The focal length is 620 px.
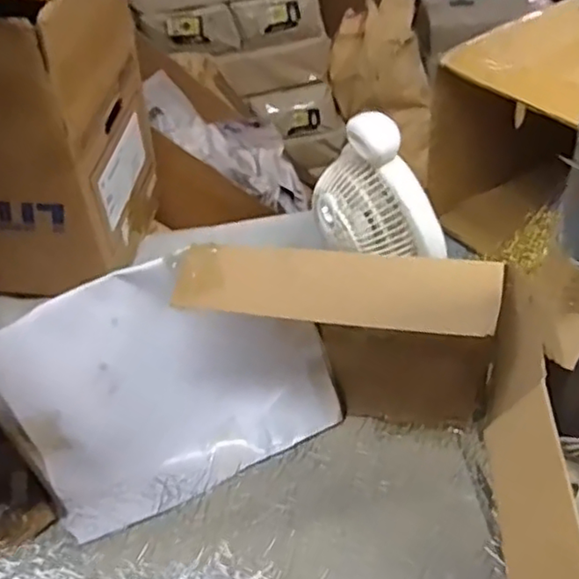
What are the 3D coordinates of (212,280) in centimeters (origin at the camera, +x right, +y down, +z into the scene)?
(-8.4, -0.8, 71.3)

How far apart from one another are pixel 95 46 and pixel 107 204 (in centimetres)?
23.1

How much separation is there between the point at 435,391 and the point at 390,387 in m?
0.061

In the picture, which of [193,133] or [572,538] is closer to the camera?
[572,538]

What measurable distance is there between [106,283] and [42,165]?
0.750 feet

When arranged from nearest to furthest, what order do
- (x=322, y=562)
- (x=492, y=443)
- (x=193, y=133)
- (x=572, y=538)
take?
(x=572, y=538) → (x=492, y=443) → (x=322, y=562) → (x=193, y=133)

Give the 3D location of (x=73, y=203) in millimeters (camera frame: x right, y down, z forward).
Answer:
(-313, -123, 971)

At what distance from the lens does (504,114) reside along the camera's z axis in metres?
1.147

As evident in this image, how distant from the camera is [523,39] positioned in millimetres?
977

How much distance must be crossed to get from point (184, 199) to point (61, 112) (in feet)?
1.876

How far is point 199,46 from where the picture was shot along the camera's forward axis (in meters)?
2.002

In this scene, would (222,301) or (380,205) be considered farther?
(380,205)

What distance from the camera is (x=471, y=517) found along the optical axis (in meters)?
0.707

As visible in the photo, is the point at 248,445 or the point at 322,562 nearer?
the point at 322,562

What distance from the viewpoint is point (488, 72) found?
0.931 m

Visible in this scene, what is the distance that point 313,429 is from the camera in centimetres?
84.5

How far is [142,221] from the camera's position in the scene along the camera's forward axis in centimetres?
120.9

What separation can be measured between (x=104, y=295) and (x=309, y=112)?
153.4 centimetres

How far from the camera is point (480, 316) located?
0.632 m

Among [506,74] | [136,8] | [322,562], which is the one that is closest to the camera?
[322,562]

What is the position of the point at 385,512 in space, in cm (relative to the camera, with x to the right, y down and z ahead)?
(11.8, 27.6, 74.0)

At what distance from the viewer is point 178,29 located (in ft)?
6.375

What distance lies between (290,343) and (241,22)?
1.445 meters
